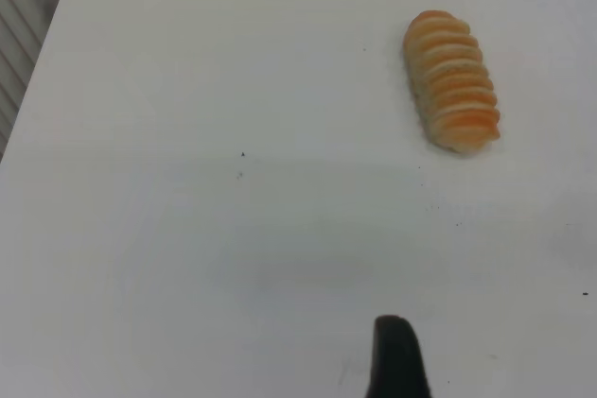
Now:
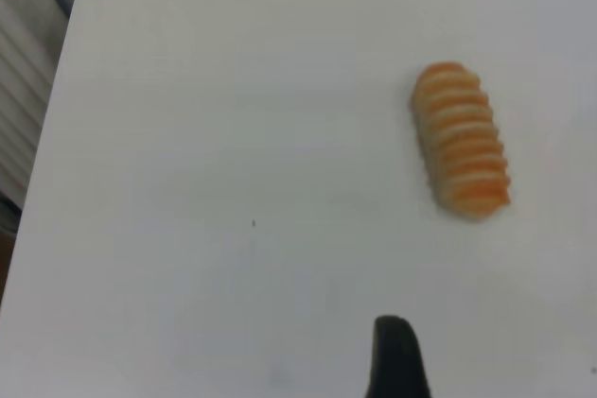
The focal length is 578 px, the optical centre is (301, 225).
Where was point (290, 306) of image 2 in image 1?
[279, 231]
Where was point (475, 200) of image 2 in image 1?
[464, 130]
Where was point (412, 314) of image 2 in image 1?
[402, 240]
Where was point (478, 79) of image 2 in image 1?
[467, 26]
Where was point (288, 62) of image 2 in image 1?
[282, 13]
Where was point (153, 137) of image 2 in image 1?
[146, 75]
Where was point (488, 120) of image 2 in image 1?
[478, 60]
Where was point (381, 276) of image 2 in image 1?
[371, 205]
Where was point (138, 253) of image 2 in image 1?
[125, 179]
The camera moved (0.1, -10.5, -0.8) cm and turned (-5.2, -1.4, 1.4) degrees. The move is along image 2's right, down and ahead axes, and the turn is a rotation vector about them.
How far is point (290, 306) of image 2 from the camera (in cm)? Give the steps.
In image 1: (279, 231)
Lens distortion: small
With the camera's turn undone = (279, 231) rotated by (5.2, 1.4, -1.4) degrees = (293, 179)
Disparity in y = 179 − 306 = -127 px
Pixels from centre = 179 − 225 = -46 px
Depth = (focal length × move down − pixels from centre × move ahead) ÷ disparity = (578 × (-10.5) − (-46) × (-0.8)) ÷ (-127) = (-6069 − 36.8) ÷ (-127) = -6105.8 ÷ (-127) = 48.1 cm
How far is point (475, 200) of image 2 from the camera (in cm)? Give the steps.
In image 1: (464, 130)
Lens distortion: small
With the camera's turn undone = (464, 130) rotated by (5.2, 1.4, -1.4) degrees = (480, 70)
Disparity in y = 70 − 200 = -130 px
Pixels from centre = 70 − 225 = -155 px
Depth = (focal length × move down − pixels from centre × move ahead) ÷ disparity = (578 × (-10.5) − (-155) × (-0.8)) ÷ (-130) = (-6069 − 124) ÷ (-130) = -6193 ÷ (-130) = 47.6 cm
